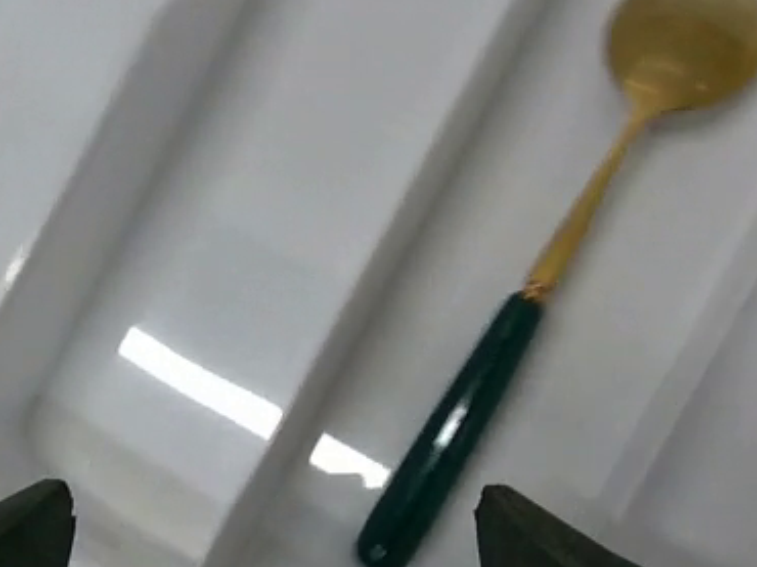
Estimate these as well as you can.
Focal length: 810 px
**i want the teal handle at (422, 482) where the gold spoon at (690, 35) is. how far left/right, up/down and forward/back in camera terms? I need it in millimeters.**
68 millimetres right, 114 millimetres up, 3 millimetres back.

**the move from the gold spoon at (690, 35) to the white tray at (187, 324) in camera left/right, up/down, forward/back? I need it in millimeters.**
133 millimetres left, 70 millimetres down, 35 millimetres forward.

